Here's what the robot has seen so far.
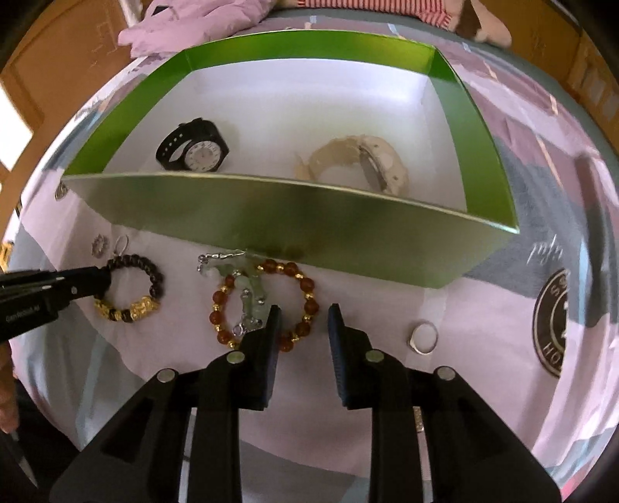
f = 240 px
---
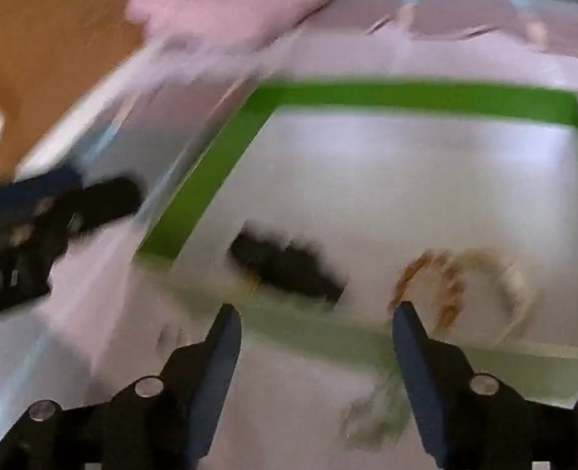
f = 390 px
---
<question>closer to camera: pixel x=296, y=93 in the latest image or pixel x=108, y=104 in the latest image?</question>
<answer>Pixel x=296, y=93 in the latest image, it seems.</answer>
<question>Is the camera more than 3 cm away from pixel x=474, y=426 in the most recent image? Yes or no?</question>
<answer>yes</answer>
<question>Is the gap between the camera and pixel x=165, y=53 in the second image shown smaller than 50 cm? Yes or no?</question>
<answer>no</answer>
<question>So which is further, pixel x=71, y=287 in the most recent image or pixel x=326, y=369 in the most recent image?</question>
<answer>Pixel x=71, y=287 in the most recent image.</answer>
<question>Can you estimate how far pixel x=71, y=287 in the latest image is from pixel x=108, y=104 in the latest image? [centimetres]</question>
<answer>Approximately 41 cm.</answer>
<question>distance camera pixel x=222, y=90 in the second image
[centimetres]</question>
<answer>I'd estimate 50 cm.</answer>
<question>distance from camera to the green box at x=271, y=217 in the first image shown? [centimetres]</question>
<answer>Estimated at 9 cm.</answer>
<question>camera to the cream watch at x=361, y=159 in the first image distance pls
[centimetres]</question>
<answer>About 14 cm from the camera.</answer>
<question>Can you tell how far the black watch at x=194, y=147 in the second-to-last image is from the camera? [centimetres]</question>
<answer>Looks like 14 cm.</answer>
